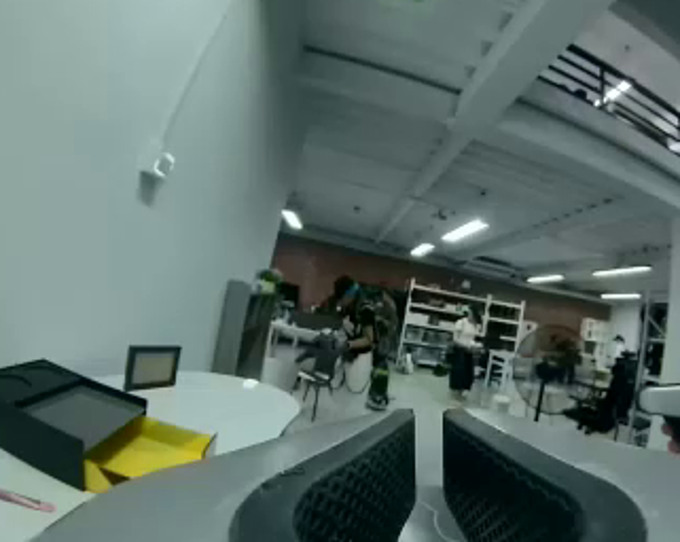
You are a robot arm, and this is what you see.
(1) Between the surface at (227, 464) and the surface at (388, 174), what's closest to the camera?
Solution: The surface at (227, 464)
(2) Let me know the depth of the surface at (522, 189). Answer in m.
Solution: 2.97 m
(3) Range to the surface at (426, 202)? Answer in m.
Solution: 3.73 m
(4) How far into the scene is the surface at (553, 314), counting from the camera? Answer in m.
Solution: 3.70 m
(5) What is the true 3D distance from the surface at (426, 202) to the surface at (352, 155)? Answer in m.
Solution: 1.05 m
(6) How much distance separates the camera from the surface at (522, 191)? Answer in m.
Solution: 3.02 m
